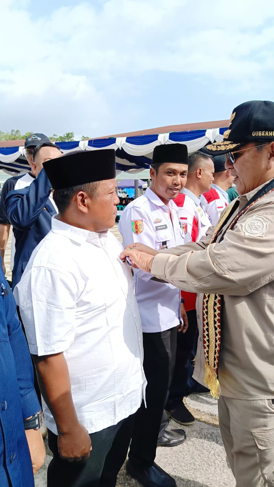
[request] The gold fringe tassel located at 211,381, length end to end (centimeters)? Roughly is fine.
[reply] 14 centimeters
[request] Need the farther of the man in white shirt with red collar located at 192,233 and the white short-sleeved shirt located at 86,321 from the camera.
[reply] The man in white shirt with red collar
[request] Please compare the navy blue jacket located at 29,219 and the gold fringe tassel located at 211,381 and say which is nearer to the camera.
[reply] The gold fringe tassel
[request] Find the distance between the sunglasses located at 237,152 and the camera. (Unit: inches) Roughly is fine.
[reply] 53 inches
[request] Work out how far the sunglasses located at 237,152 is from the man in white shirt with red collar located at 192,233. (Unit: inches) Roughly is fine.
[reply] 47 inches
